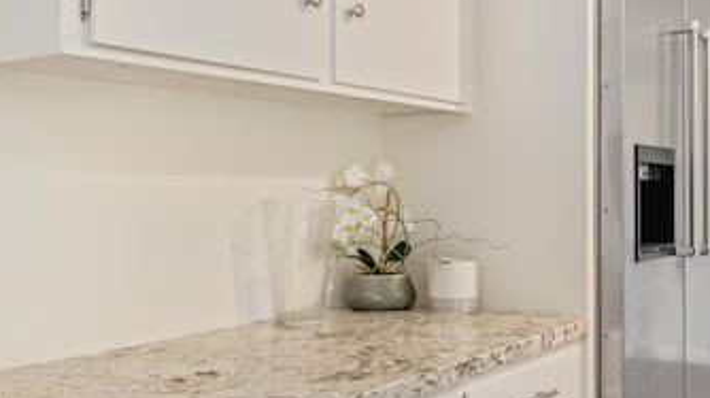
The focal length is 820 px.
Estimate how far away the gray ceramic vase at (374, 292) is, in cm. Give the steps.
Edge pixels: (342, 292), (416, 292)
True span ≈ 19.1 cm
Apparent span = 416 - 342 = 74 px
Distance from the camera = focal length × true span / apparent span = 820 × 19.1 / 74 = 211.6 cm
